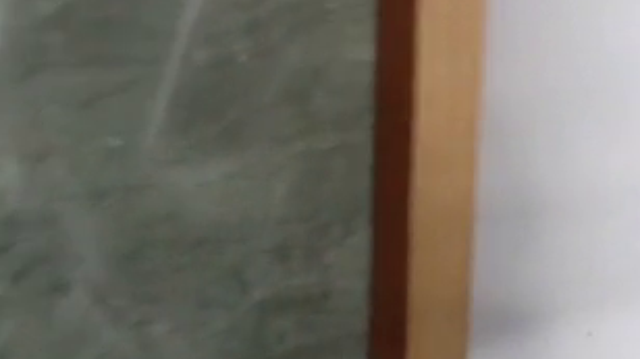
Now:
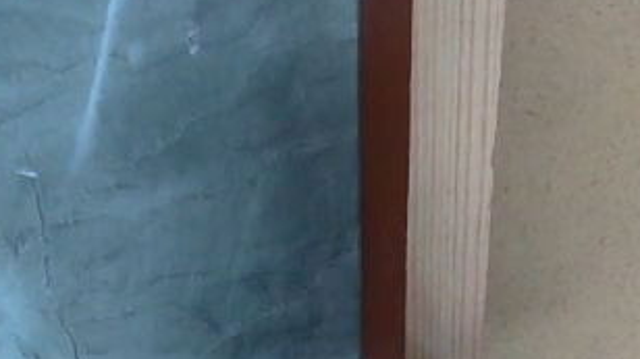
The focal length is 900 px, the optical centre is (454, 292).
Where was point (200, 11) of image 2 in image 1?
[249, 29]
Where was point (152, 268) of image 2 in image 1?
[200, 232]
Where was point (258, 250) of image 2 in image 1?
[283, 225]
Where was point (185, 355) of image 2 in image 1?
[221, 312]
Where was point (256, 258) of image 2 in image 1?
[281, 233]
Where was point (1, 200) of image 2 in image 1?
[91, 161]
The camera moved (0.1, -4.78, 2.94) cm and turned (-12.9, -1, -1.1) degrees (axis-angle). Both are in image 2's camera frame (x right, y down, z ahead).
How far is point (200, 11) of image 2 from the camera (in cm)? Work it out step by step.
Same point in image 1: (249, 29)
Lens distortion: small
Corrected for the turn = (249, 29) rotated by (12.9, 1, 1.1) degrees = (254, -213)
Shift in y = -213 - 11 = -224 px
Pixels from centre = -213 - 292 = -505 px
Depth = (focal length * move down - pixels from centre * move ahead) / shift = (900 * (-4.78) - (-505) * 2.94) / (-224) = (-4302 - (-1484.7)) / (-224) = -2817.3 / (-224) = 12.6 cm
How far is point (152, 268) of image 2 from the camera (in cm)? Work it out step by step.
Same point in image 1: (200, 232)
Lens distortion: small
Corrected for the turn = (200, 232) rotated by (12.9, 1, 1.1) degrees = (210, 18)
Shift in y = 18 - 268 = -250 px
Pixels from centre = 18 - 292 = -274 px
Depth = (focal length * move down - pixels from centre * move ahead) / shift = (900 * (-4.78) - (-274) * 2.94) / (-250) = (-4302 - (-805.56)) / (-250) = -3496.44 / (-250) = 14.0 cm
